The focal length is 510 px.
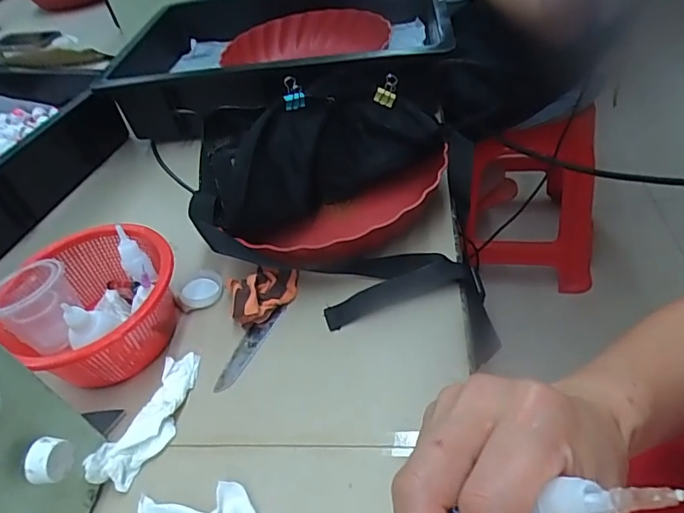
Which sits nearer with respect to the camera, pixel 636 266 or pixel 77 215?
pixel 77 215

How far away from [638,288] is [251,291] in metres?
1.189

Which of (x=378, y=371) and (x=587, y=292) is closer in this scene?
(x=378, y=371)

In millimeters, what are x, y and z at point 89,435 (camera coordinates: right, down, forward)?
(-178, 126, 360)

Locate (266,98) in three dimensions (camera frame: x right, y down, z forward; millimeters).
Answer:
(-91, -190, 612)

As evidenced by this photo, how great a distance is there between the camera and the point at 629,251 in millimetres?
1237

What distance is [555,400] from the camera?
17.9cm

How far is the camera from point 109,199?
0.689 meters

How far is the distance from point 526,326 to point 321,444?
1113 mm

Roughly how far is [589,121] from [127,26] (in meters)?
0.944

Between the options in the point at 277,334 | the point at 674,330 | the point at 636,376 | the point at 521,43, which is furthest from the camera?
the point at 521,43

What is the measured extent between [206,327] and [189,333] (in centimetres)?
1.6

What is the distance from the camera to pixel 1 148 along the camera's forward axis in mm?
686

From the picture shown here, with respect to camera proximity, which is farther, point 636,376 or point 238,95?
point 238,95

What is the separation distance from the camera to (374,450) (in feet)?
1.162

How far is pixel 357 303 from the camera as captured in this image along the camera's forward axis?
44.3 cm

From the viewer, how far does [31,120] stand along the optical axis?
2.449 ft

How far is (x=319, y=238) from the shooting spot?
512mm

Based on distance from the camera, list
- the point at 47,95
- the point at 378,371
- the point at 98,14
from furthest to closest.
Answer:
the point at 98,14 > the point at 47,95 > the point at 378,371

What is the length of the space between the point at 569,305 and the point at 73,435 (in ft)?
4.076

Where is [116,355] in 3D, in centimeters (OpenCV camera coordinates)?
(-18.7, 8.2, 42.2)

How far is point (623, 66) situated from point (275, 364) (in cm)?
101.2

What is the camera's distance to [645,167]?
1377mm
